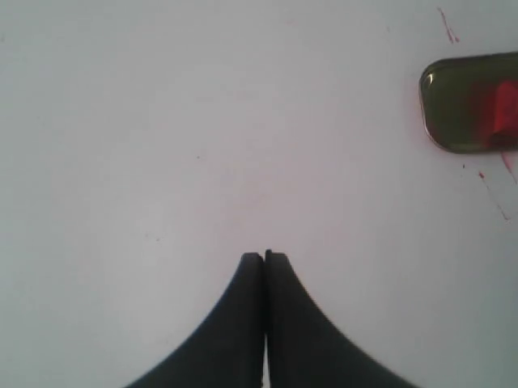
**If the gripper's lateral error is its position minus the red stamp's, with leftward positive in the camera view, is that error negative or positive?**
positive

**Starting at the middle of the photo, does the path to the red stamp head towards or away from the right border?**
towards

